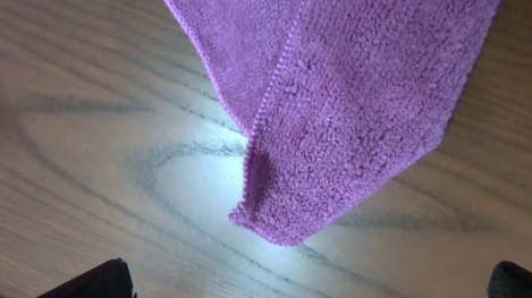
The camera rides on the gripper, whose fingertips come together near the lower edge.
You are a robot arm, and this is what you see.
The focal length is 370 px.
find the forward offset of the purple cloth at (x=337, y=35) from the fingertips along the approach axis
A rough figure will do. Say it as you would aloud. eighty-eight millimetres
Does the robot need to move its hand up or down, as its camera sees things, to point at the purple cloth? up
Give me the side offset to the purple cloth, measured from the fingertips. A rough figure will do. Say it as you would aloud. thirteen millimetres to the right
